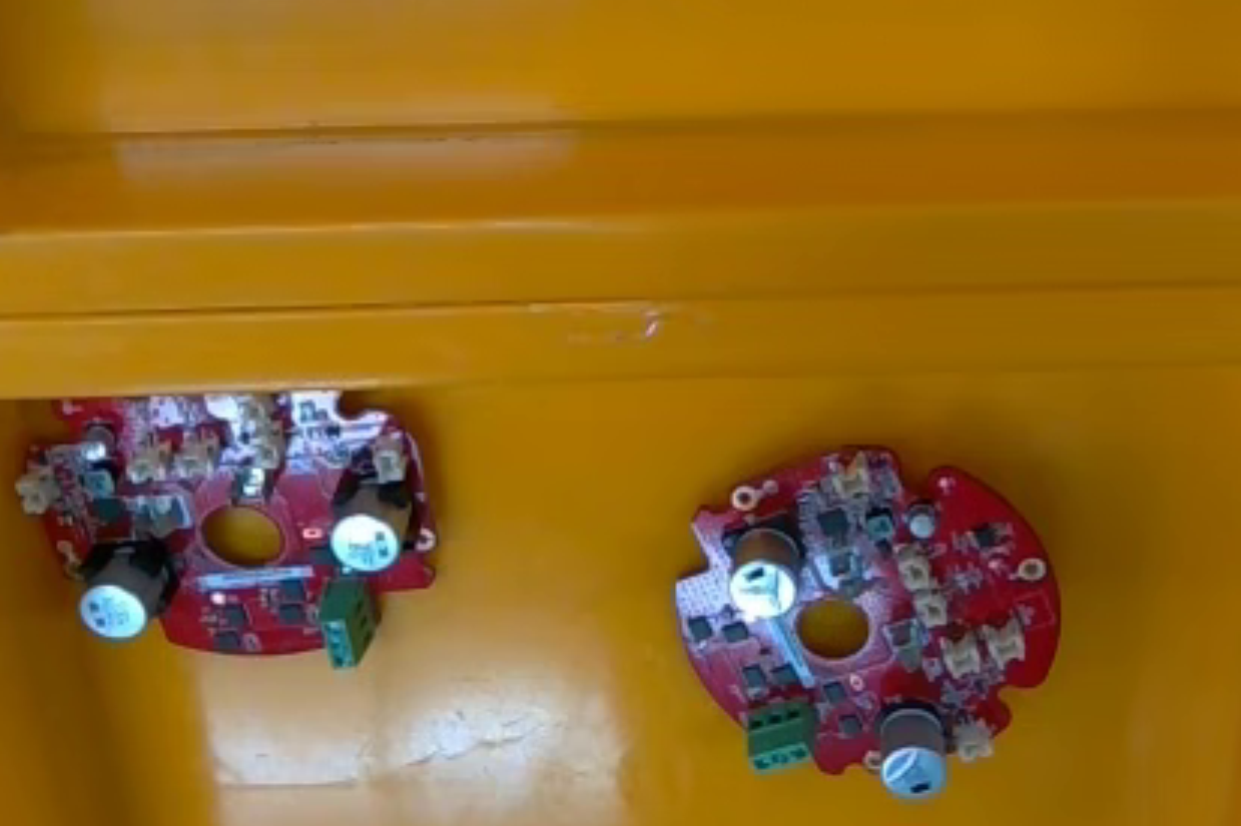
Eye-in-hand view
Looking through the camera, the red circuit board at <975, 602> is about 0.281 meters away.
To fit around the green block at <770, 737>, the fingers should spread 0.017 meters.
